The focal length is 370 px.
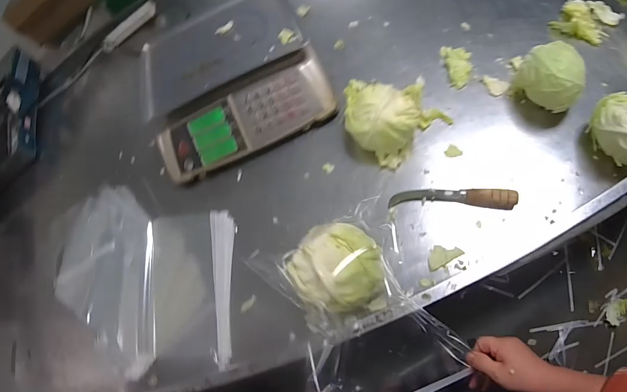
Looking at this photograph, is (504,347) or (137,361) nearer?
(504,347)

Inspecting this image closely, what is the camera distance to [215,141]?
25.53 inches

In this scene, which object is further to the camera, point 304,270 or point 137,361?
point 137,361

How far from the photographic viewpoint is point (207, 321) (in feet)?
1.903

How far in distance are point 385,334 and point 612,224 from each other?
1.016m

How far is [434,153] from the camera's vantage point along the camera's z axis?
58.3 centimetres

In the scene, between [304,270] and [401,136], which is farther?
[401,136]

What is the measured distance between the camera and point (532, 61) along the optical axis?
0.497m

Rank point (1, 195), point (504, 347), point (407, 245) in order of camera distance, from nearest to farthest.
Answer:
1. point (504, 347)
2. point (407, 245)
3. point (1, 195)

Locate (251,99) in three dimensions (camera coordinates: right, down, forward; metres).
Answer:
(-0.110, -0.172, 0.632)

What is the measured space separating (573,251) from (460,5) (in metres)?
1.000

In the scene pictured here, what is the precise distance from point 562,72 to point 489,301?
3.068ft

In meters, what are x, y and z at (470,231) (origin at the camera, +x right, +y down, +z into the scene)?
(0.236, 0.053, 0.519)

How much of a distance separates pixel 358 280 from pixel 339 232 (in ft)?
0.213

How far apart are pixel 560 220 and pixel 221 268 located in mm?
565

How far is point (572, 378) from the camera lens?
30.3 cm

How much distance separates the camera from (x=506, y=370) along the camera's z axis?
358 mm

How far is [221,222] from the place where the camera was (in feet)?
2.085

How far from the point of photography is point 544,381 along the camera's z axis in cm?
31.7

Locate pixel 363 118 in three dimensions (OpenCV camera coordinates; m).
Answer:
(0.075, -0.117, 0.546)

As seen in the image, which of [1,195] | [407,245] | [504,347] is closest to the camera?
[504,347]

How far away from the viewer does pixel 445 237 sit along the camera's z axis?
1.729ft

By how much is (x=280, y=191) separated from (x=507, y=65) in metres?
0.493
